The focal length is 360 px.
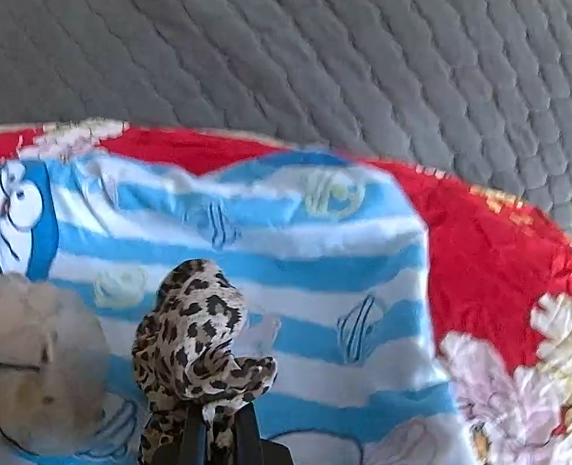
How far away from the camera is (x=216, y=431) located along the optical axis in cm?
9.3

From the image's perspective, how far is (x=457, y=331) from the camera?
20.4 centimetres

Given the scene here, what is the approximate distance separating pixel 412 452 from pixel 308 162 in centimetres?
16.5

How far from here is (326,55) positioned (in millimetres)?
384

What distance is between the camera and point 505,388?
17.4 centimetres

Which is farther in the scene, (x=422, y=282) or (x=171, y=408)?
(x=422, y=282)

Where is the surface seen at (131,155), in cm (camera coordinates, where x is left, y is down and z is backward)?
(14.0, -7.8, -31.4)

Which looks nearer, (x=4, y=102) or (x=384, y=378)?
(x=384, y=378)

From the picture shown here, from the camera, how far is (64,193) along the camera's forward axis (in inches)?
8.42

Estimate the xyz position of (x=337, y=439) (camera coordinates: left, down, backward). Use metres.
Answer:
(-0.027, 0.091, -0.144)

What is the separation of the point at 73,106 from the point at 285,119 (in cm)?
27.4

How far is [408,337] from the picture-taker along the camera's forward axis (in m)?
0.144

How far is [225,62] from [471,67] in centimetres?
29.5

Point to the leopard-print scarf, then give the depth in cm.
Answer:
[196, 345], 10.5 cm

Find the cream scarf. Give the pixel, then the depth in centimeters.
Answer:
[31, 333], 11.0 centimeters

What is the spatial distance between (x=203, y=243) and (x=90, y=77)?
1.080 feet

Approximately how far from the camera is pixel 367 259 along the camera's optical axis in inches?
8.03

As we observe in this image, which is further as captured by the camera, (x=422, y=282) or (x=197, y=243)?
(x=197, y=243)

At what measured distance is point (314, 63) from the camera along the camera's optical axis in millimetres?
388
